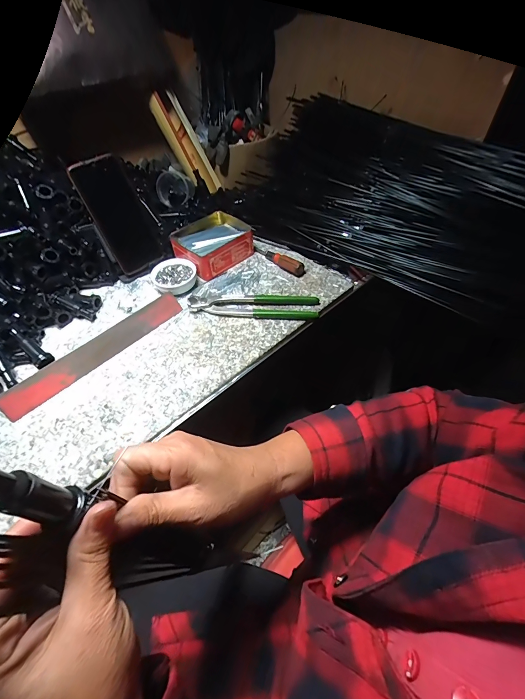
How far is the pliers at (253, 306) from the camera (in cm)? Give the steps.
Edge pixels: (187, 301), (319, 306)
Actual size parallel to the image plane ≈ 20.2 cm
Size in the image = √((319 - 187)² + (306 - 301)²) = 132 px
Focal length ≈ 320 px
Distance = focal length · actual size / size in the image = 320 · 20.2 / 132 = 49.0 cm
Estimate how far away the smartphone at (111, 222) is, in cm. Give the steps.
Edge pixels: (86, 160), (148, 268)
Actual size parallel to the image plane ≈ 20.0 cm
Size in the image = √((148 - 86)² + (268 - 160)²) = 125 px
Distance = focal length · actual size / size in the image = 320 · 20.0 / 125 = 51.2 cm
